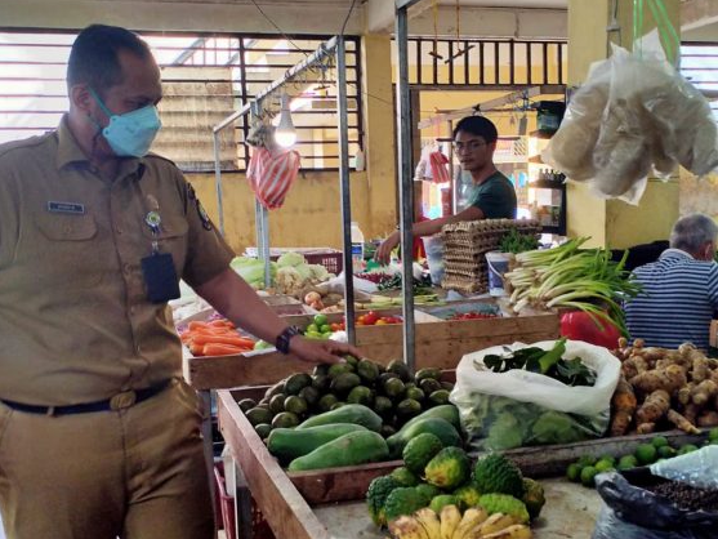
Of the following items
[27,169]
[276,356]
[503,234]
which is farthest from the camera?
[503,234]

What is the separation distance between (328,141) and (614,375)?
10134mm

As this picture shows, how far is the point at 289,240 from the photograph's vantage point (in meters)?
11.9

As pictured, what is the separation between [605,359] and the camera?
248cm

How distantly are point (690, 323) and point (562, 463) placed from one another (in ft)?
8.15

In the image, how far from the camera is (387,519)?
177 centimetres

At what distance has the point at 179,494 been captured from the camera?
2354 millimetres

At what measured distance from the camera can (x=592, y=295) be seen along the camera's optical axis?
4.30m

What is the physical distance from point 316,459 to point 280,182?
3.96 metres

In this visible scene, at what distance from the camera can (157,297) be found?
7.75 feet

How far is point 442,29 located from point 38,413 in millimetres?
10780

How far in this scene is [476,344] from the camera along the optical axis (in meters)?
4.13

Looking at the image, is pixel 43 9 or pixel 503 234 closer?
pixel 503 234

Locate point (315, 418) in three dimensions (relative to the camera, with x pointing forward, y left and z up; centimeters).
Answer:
(245, 13, -44)

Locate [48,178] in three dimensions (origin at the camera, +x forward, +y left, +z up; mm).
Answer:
(2289, 850, 248)

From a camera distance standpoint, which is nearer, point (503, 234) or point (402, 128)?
point (402, 128)

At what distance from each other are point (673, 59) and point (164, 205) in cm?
261

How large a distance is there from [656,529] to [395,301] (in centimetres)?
428

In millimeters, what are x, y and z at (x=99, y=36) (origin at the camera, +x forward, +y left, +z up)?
(2253, 693, 621)

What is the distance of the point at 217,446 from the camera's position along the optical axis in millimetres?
4290

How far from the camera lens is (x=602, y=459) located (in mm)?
2139

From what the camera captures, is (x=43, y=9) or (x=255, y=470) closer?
(x=255, y=470)

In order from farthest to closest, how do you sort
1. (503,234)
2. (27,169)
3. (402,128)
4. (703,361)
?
(503,234), (402,128), (703,361), (27,169)
